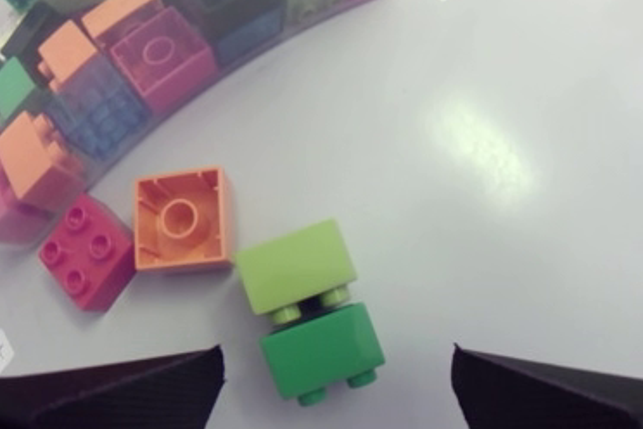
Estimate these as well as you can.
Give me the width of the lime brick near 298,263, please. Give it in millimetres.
19 mm

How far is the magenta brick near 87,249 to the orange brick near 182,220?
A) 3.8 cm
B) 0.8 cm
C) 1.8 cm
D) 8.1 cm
A

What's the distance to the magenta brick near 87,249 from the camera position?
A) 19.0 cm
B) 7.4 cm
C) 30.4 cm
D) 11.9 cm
D

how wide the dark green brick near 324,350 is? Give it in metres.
0.019 m

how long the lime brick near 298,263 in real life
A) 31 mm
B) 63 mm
A

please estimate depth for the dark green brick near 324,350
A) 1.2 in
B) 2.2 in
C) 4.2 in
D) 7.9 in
C

